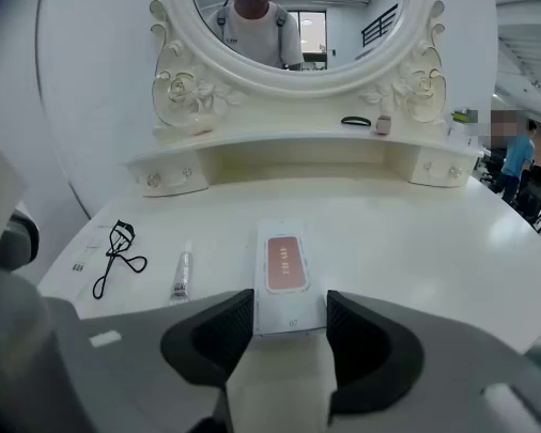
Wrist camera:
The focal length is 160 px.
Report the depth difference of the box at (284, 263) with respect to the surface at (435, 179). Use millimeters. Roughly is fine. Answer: -86
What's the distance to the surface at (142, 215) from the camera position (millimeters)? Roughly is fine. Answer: 250
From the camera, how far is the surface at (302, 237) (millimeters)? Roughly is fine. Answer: 134
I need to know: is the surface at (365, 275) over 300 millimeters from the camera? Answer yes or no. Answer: no
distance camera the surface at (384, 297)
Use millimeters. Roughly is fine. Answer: 106
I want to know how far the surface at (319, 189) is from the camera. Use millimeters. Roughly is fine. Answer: 250
